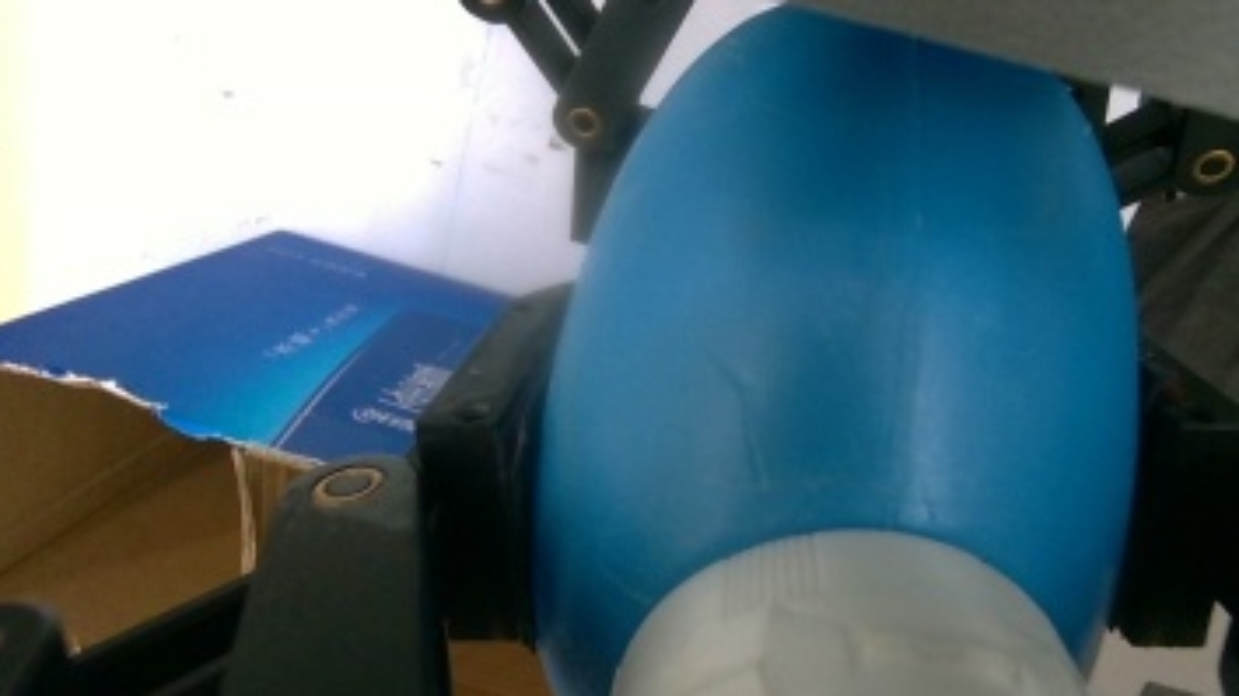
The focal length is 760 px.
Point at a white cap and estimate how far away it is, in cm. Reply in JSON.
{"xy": [841, 617], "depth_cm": 5.3}
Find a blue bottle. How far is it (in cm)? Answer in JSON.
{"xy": [848, 358], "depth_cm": 6.7}
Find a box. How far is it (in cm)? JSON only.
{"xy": [250, 365], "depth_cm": 25.4}
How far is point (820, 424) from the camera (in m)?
0.07
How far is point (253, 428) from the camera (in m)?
0.23
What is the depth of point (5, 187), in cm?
37.7
